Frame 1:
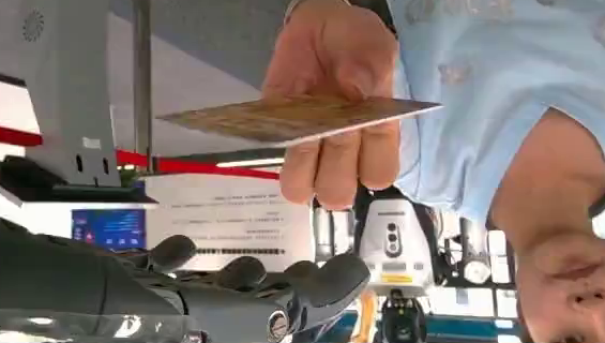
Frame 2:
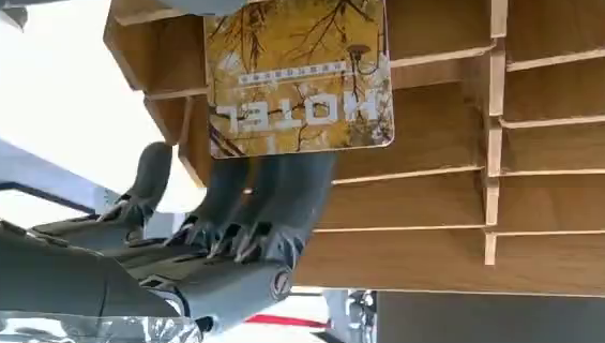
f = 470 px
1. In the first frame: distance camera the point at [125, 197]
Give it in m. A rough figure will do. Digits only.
1.3
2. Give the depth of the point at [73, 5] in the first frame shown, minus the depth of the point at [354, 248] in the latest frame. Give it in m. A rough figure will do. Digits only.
1.1
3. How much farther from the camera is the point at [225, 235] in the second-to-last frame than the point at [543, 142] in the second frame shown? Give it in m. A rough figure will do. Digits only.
6.3
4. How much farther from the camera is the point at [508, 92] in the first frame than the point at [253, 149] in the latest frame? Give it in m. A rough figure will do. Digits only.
0.5
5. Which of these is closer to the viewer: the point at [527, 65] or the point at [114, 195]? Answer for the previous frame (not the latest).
point at [527, 65]
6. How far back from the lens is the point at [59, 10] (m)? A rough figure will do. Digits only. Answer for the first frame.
1.2
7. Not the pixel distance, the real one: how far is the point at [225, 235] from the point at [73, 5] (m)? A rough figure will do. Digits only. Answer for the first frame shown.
5.4
